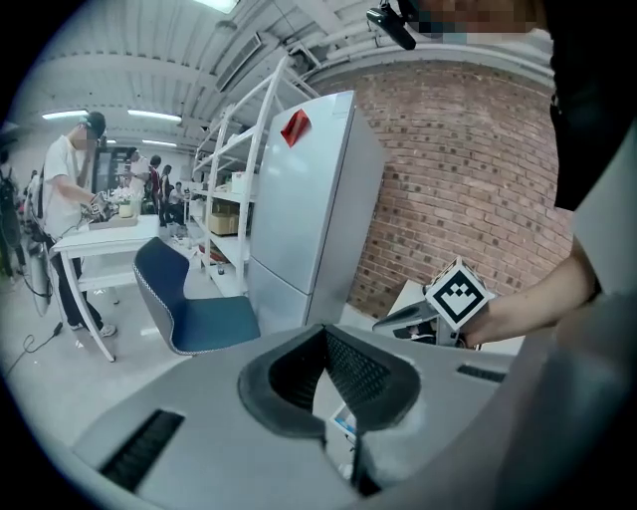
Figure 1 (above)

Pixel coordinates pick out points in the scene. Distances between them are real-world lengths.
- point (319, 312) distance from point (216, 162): 169 cm
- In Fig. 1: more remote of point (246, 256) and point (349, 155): Point (246, 256)
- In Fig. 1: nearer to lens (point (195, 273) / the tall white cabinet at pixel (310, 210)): The tall white cabinet at pixel (310, 210)
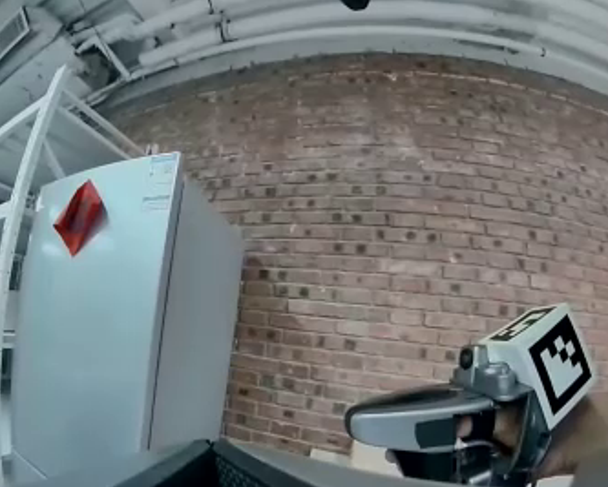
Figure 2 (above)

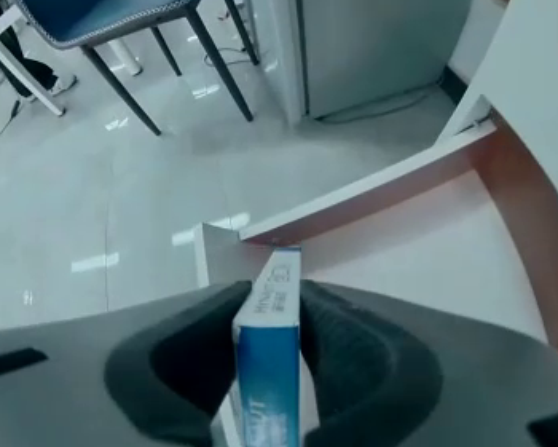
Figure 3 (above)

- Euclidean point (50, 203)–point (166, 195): 58 cm
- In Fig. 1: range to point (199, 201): 205 cm
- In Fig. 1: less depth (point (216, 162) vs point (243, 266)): Point (243, 266)
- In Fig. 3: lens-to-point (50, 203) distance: 75 cm
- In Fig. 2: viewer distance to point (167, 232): 50 cm
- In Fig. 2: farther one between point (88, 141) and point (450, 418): Point (88, 141)
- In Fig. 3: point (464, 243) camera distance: 25 cm
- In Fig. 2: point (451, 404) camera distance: 18 cm
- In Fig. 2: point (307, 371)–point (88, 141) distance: 128 cm
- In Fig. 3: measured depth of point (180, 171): 70 cm
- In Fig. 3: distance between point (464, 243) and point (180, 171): 72 cm
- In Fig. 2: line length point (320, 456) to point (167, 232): 89 cm
